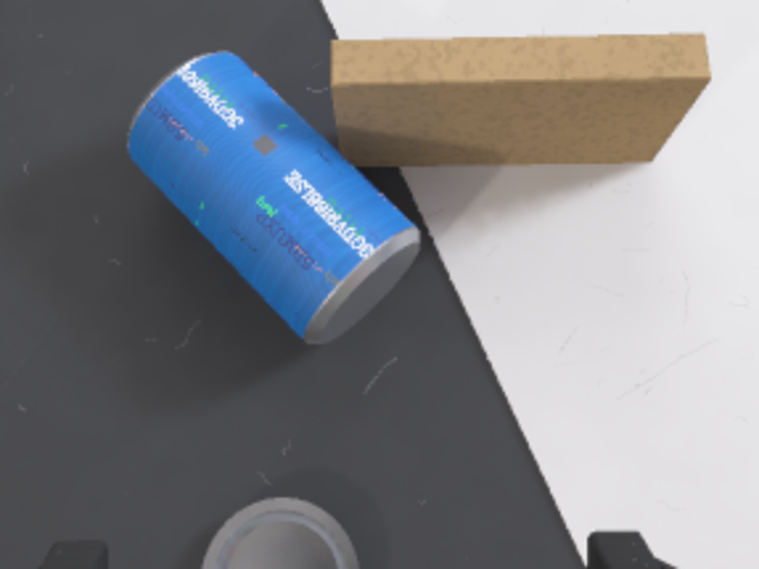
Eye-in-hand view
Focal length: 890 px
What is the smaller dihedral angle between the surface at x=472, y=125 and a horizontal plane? 90°
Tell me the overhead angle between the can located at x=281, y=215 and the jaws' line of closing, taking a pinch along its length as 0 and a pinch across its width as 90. 47°
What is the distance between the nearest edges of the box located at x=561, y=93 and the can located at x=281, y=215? 0.2 inches
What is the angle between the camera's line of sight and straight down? 14°
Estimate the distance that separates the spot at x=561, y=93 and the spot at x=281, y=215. 4.7 inches
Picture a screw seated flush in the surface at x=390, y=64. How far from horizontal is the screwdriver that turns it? 90°
